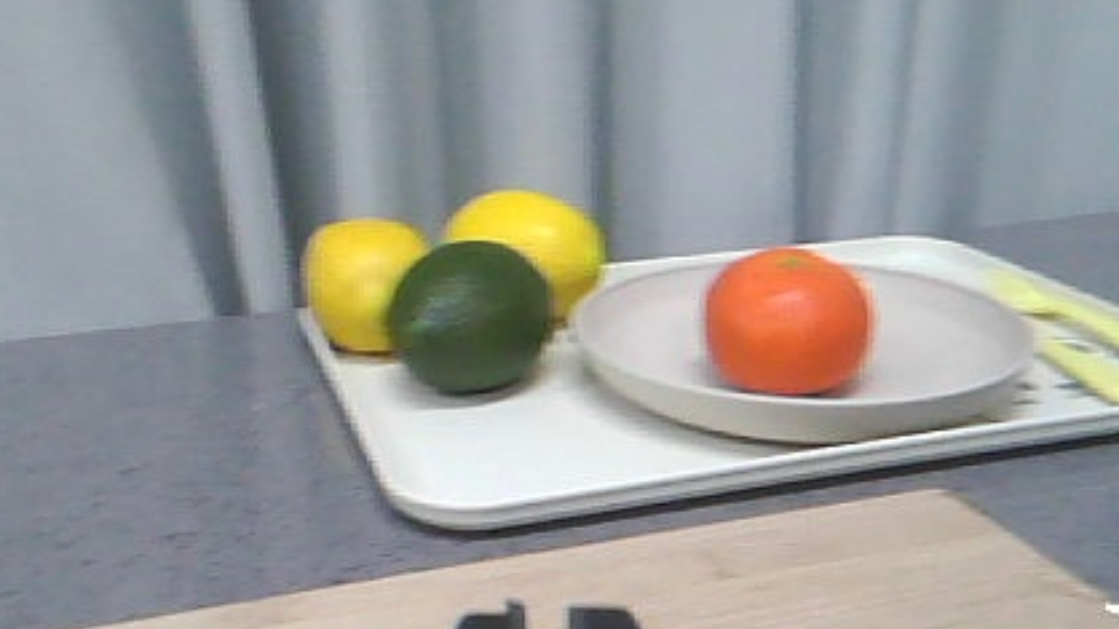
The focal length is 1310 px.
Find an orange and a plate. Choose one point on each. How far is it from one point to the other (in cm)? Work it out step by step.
Orange: at (788, 314), depth: about 53.2 cm
Plate: at (954, 349), depth: about 61.0 cm
Offset across the image: about 9.2 cm
Depth offset = 61.0 - 53.2 = 7.8 cm
Total distance = sqrt(offset across the image^2 + depth offset^2) = sqrt(9.2^2 + 7.8^2) = 12.1 cm
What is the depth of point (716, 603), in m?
0.385
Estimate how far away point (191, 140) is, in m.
0.670
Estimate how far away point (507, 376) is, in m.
0.564
